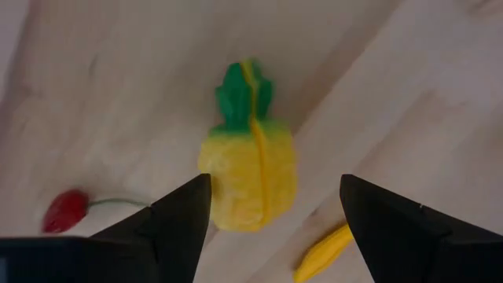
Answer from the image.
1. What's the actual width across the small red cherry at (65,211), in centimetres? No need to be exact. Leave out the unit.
2
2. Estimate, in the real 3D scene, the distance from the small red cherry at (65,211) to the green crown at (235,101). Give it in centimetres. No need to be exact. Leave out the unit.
12
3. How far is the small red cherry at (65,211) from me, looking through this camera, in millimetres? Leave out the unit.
144
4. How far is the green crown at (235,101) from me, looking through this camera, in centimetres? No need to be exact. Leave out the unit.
11
